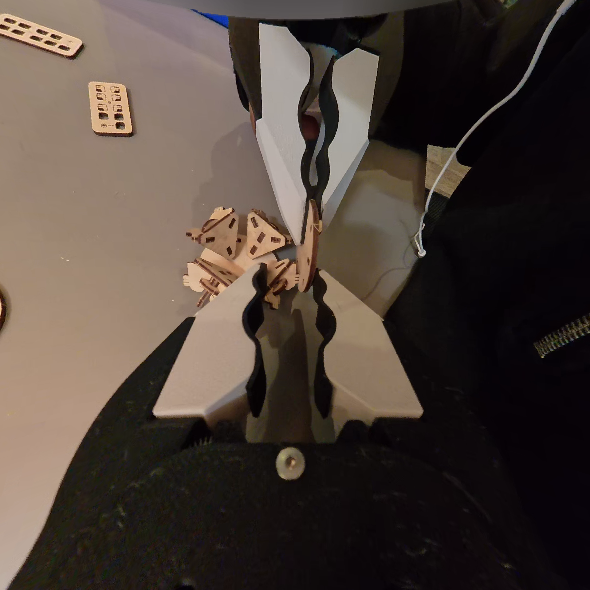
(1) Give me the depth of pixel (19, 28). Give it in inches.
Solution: Roughly 7.5in from the viewpoint.
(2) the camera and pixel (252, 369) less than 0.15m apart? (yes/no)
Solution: yes
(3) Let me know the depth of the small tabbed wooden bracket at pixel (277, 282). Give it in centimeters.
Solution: Looks like 15.2cm.
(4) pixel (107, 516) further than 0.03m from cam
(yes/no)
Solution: yes
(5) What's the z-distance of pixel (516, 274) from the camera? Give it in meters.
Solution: Pixel (516, 274) sits about 0.141m away.
